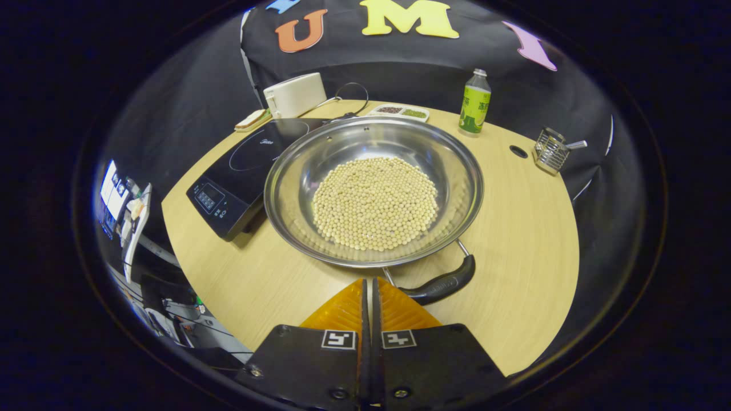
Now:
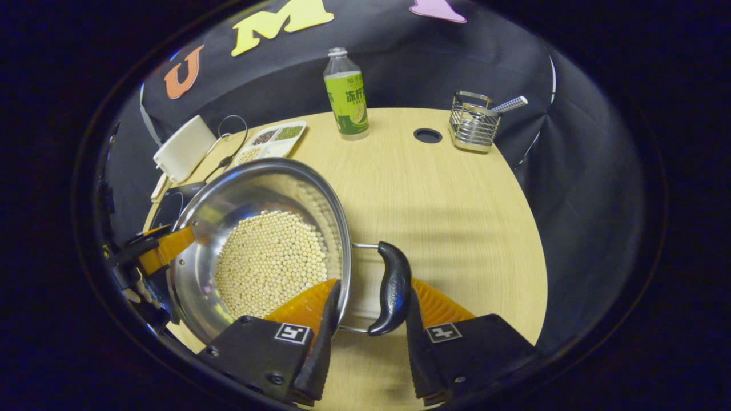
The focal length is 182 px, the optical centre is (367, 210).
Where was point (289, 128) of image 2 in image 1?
[412, 110]
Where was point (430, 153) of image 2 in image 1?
[520, 163]
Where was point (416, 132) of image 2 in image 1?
[510, 147]
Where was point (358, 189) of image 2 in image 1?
hidden
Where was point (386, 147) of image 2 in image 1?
[492, 150]
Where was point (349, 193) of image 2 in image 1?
hidden
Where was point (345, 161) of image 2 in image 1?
hidden
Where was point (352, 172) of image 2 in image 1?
hidden
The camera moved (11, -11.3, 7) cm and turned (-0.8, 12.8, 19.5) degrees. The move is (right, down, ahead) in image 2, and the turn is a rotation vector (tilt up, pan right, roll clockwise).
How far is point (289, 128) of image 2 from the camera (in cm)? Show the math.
Match in image 1: (412, 110)
Lens distortion: too large to triangulate
Estimated depth ≈ 37.4 cm
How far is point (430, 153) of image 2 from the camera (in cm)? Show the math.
Match in image 1: (520, 163)
Lens distortion: too large to triangulate
Estimated depth ≈ 28.8 cm
